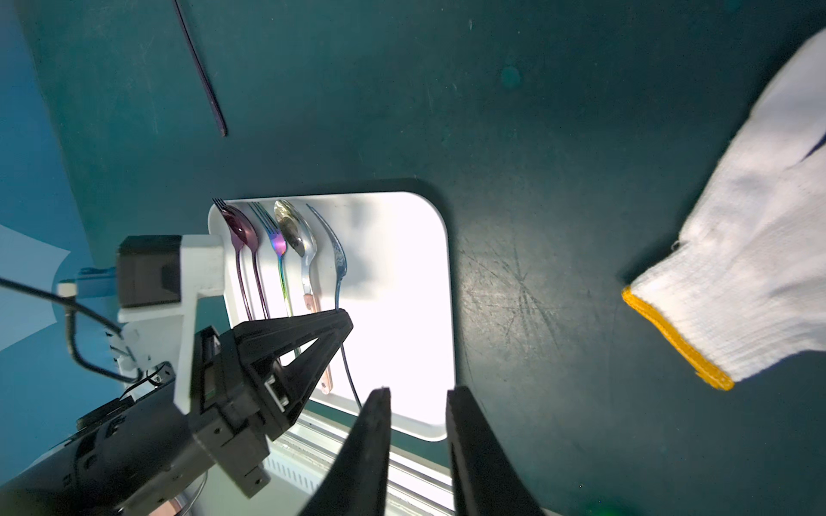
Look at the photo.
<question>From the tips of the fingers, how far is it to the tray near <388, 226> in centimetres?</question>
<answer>Roughly 17.6 cm.</answer>
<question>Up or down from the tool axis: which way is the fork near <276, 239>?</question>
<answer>Down.</answer>
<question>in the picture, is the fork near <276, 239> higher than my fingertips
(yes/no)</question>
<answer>Yes.</answer>
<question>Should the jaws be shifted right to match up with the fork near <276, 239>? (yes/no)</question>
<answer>No.</answer>
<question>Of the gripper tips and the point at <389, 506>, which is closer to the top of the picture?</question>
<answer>The gripper tips.</answer>
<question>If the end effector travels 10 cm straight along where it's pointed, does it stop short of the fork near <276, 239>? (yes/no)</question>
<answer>Yes.</answer>
